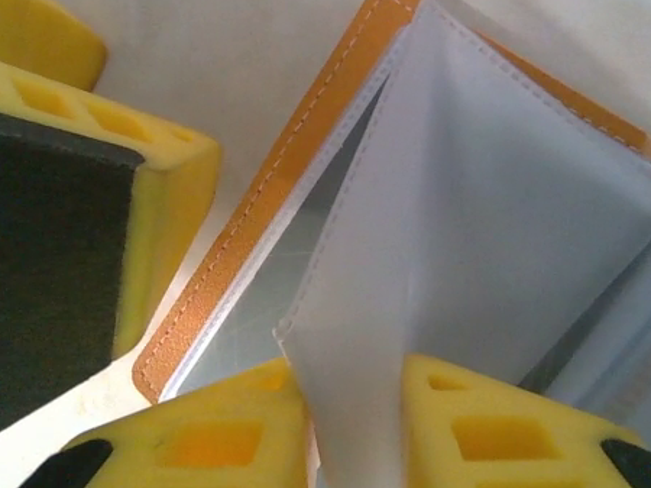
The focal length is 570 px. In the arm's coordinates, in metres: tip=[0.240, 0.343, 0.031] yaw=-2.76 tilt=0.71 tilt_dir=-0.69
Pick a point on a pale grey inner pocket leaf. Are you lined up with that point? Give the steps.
Pale grey inner pocket leaf: at (470, 233)
Spot straight below the gripper: (358, 382)
Offset right in the picture ≈ 0.018 m
Offset up in the picture ≈ 0.024 m
Picture right, in the arm's axes = (cos(yaw), sin(yaw)) = (cos(-2.76), sin(-2.76)) = (-0.928, -0.372)
Picture up, in the arm's axes = (-sin(yaw), cos(yaw)) = (0.372, -0.928)
Move = offset right × picture right + offset up × picture up = 0.018 × (-0.928, -0.372) + 0.024 × (0.372, -0.928) = (-0.008, -0.029) m
Target = tip + move = (0.240, 0.343) + (-0.008, -0.029) = (0.232, 0.314) m
Length of the move = √((-0.008)² + (-0.029)²) = 0.030 m
Lined up (within 0.02 m)? 0.030 ≥ 0.02, so no
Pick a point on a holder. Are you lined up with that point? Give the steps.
Holder: at (268, 197)
Spot straight below the gripper: (358, 382)
Offset right in the picture ≈ -0.026 m
Offset up in the picture ≈ 0.033 m
Picture right, in the arm's axes = (cos(yaw), sin(yaw)) = (cos(-2.76), sin(-2.76)) = (-0.928, -0.372)
Picture up, in the arm's axes = (-sin(yaw), cos(yaw)) = (0.372, -0.928)
Move = offset right × picture right + offset up × picture up = -0.026 × (-0.928, -0.372) + 0.033 × (0.372, -0.928) = (0.036, -0.021) m
Target = tip + move = (0.240, 0.343) + (0.036, -0.021) = (0.276, 0.322) m
Length of the move = √(0.036² + (-0.021)²) = 0.042 m
Lined up (within 0.02 m)? 0.042 ≥ 0.02, so no
